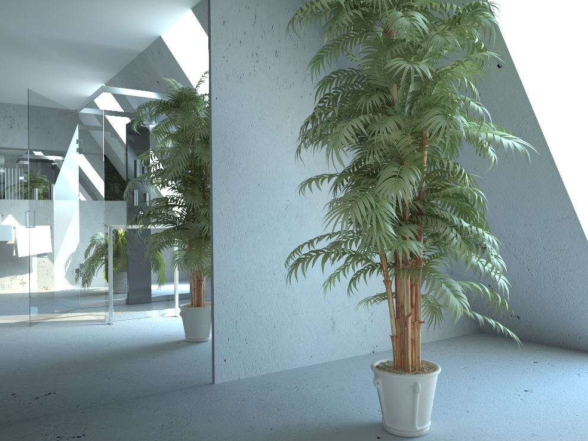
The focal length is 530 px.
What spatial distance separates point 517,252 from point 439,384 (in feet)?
3.40

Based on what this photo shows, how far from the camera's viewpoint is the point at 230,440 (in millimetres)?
2102

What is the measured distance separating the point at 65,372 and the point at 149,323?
0.43 m

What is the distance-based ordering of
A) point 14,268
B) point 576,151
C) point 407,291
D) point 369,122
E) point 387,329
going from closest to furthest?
point 369,122
point 407,291
point 14,268
point 576,151
point 387,329

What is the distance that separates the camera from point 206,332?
9.32 ft

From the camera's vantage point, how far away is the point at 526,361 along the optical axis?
127 inches

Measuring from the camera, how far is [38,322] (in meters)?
2.39

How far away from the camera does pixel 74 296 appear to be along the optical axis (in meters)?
2.47

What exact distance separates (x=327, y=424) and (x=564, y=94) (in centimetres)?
204

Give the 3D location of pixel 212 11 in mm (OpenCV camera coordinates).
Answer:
(-440, -1136, 2867)

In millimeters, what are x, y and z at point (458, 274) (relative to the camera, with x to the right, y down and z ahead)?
(1186, 392, 3824)

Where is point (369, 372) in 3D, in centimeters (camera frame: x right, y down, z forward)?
(43, 87, 303)

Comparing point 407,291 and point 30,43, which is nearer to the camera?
point 407,291

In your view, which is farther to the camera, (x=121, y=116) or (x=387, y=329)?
(x=387, y=329)

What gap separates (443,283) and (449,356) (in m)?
1.59

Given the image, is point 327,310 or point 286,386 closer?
point 286,386

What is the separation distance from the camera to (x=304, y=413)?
2.38m

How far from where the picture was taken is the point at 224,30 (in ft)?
9.53

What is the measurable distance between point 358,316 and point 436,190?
4.67ft

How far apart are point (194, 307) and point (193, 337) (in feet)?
0.51

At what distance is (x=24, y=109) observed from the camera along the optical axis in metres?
2.36

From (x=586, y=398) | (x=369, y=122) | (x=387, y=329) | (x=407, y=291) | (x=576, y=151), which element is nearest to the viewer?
(x=369, y=122)

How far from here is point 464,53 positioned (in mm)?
2658
